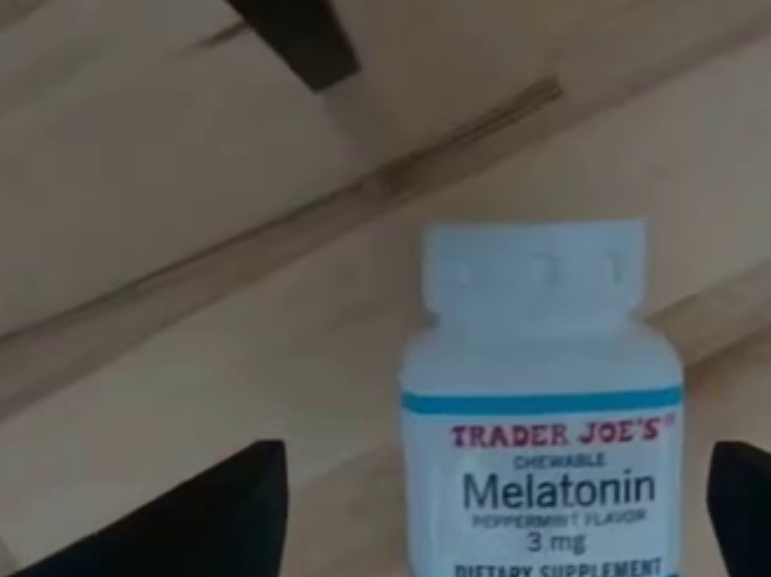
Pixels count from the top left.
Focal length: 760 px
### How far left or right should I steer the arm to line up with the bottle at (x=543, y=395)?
right 0.006 m

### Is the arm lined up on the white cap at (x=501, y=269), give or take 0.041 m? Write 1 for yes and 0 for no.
1

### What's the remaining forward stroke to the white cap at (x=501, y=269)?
0.022 m

